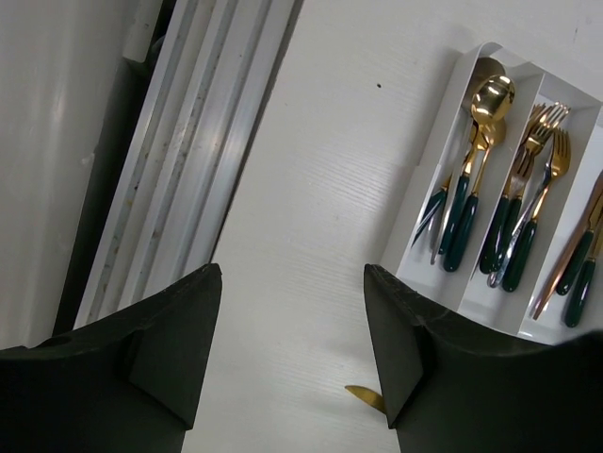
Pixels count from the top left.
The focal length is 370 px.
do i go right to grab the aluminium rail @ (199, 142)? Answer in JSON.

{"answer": false}

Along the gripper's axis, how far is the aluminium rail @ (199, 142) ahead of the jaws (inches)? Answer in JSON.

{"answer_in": 8.1}

